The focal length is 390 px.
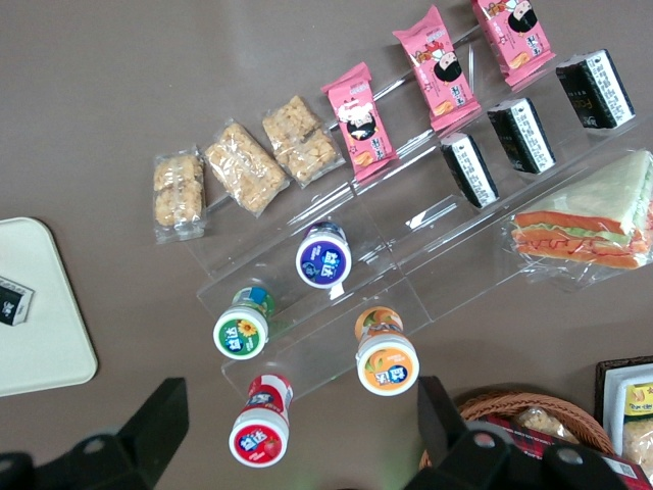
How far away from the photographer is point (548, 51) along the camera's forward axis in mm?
441

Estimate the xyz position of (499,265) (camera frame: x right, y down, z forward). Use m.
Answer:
(0.236, 0.028, 0.549)

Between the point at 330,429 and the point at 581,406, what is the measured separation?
404mm

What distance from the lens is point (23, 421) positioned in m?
0.640

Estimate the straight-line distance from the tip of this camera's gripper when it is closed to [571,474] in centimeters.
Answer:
9.4

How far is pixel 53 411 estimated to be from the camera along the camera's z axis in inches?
25.00

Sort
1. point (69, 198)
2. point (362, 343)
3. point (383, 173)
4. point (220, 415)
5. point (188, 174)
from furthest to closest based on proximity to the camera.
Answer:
1. point (220, 415)
2. point (69, 198)
3. point (188, 174)
4. point (383, 173)
5. point (362, 343)

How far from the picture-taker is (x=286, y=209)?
54.8cm

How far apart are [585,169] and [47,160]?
675mm

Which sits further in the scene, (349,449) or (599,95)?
(349,449)

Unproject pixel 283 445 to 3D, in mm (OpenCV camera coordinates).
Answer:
(-46, 190, 372)

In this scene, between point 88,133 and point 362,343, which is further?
point 88,133

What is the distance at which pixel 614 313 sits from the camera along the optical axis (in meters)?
0.583

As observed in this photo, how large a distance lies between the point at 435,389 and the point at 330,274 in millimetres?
273

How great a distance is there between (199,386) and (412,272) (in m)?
0.379

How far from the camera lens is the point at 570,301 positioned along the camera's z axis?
0.580m

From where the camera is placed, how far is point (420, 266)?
0.563 meters

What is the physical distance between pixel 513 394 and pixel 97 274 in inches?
25.20

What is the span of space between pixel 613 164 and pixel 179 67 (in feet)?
1.675

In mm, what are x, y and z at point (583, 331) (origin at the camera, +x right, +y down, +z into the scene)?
(382, 130, 591)

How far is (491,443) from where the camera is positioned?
0.093 metres

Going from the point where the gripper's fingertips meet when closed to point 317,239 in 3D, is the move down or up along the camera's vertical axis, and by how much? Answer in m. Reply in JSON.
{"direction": "up", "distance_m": 0.059}

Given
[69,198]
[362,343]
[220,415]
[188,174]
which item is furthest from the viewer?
[220,415]

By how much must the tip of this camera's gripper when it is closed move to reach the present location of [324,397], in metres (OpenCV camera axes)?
(0.000, 0.188, 0.468)

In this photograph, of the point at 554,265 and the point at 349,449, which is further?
the point at 349,449

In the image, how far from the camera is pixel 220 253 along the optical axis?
56.6cm

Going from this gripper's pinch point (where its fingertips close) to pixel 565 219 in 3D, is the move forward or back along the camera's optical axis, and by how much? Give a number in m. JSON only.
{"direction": "forward", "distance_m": 0.184}
